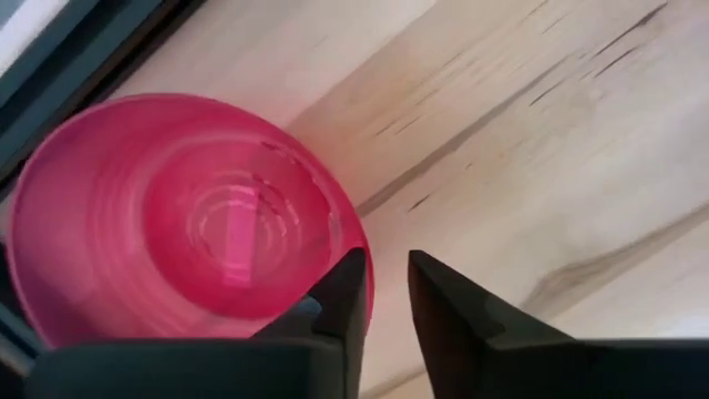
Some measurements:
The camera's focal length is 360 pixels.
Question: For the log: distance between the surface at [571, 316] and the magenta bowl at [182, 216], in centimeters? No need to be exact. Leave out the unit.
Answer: 18

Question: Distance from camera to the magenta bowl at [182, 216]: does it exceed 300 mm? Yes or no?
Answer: no

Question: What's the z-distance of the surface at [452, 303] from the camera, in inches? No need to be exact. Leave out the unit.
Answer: 3

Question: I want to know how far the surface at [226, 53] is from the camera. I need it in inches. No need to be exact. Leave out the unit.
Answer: 5

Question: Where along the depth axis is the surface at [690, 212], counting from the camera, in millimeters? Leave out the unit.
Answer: 144

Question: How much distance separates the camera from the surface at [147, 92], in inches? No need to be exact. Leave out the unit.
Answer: 6

